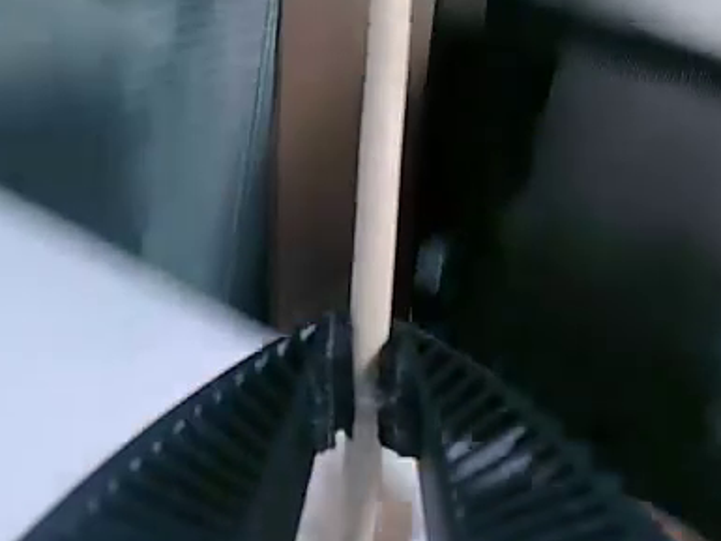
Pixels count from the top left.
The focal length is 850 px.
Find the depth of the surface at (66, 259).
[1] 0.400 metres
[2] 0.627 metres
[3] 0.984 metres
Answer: [2] 0.627 metres
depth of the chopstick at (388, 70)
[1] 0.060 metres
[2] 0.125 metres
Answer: [2] 0.125 metres
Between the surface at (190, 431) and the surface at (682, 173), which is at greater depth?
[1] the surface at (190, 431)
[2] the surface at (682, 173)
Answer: [2] the surface at (682, 173)
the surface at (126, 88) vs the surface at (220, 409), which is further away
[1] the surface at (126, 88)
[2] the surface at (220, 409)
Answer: [1] the surface at (126, 88)
